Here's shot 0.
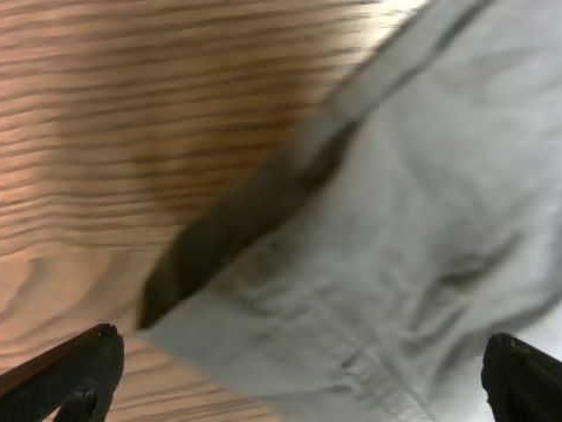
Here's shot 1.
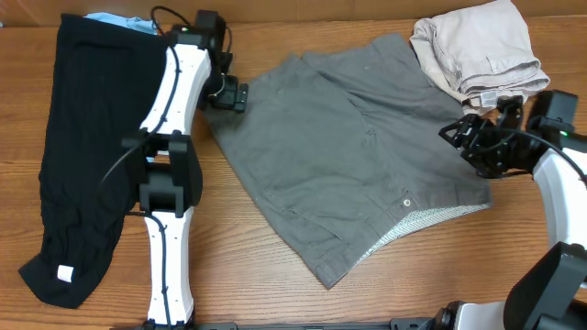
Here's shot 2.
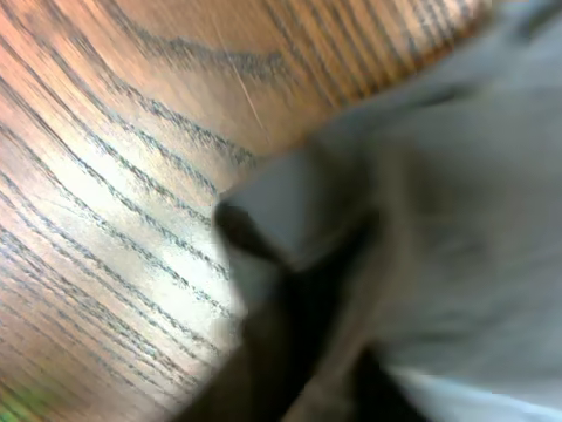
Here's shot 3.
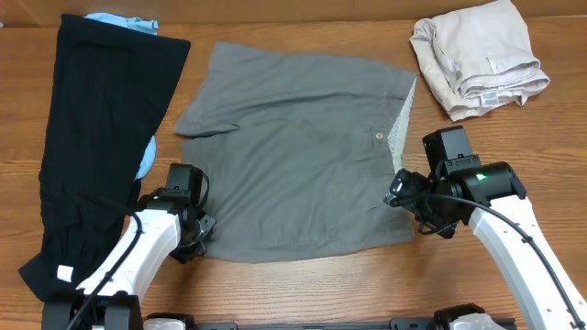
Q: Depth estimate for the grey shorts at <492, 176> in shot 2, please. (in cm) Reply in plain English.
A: The picture puts the grey shorts at <492, 176> in shot 2 at a depth of 8.2 centimetres.
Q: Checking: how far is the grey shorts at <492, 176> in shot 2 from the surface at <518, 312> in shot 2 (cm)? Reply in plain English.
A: Taking depth into account, the grey shorts at <492, 176> in shot 2 and the surface at <518, 312> in shot 2 are 3.8 centimetres apart.
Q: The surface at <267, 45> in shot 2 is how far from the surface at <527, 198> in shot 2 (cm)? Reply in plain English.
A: The vector from the surface at <527, 198> in shot 2 to the surface at <267, 45> in shot 2 has a length of 6.7 centimetres.
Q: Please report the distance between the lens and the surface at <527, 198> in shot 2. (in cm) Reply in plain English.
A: The range from the camera to the surface at <527, 198> in shot 2 is 8.4 centimetres.
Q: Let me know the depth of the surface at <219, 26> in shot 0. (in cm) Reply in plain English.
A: Seen from the camera, the surface at <219, 26> in shot 0 lies at a depth of 10.6 centimetres.
